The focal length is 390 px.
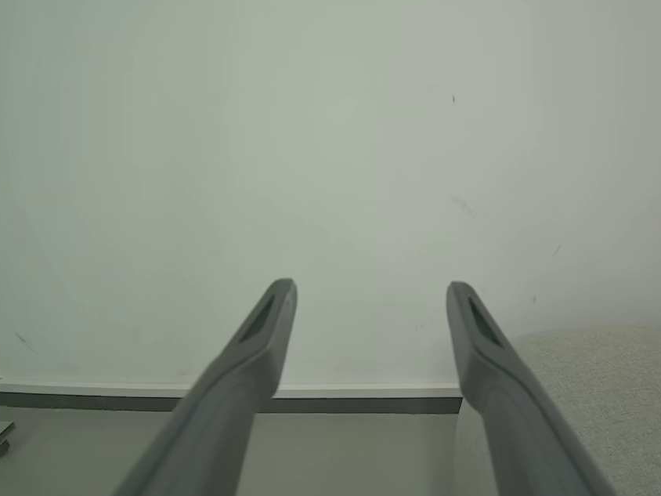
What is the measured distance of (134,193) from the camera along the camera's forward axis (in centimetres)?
63.2

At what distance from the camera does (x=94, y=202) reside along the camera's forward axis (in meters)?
0.648

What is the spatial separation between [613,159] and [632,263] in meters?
0.183

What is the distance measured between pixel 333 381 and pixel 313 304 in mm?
169

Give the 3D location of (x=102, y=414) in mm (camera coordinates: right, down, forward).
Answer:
(-445, 326, 795)

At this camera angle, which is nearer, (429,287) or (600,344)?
(600,344)

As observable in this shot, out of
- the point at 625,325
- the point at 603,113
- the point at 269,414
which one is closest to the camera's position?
the point at 603,113

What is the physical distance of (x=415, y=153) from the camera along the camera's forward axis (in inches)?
21.70

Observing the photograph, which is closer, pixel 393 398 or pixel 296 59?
pixel 296 59

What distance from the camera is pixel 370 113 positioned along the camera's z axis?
1.768 feet

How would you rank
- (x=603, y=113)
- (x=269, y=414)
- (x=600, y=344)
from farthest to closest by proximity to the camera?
(x=269, y=414) → (x=603, y=113) → (x=600, y=344)

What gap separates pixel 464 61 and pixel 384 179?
0.197m

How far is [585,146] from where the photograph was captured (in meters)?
0.511

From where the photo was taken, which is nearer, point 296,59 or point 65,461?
point 296,59

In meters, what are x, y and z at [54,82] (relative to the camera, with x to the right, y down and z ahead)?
(-0.404, -0.243, 0.582)

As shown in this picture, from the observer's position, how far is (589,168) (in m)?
0.522

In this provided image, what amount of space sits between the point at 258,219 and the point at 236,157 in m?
0.100

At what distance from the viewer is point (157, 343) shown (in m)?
0.739

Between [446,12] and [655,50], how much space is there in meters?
0.293

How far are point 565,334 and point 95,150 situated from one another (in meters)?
0.698

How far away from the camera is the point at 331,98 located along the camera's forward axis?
1.765ft

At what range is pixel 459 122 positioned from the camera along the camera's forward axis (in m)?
0.525

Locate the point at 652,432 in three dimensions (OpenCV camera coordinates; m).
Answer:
(0.239, 0.139, 0.254)
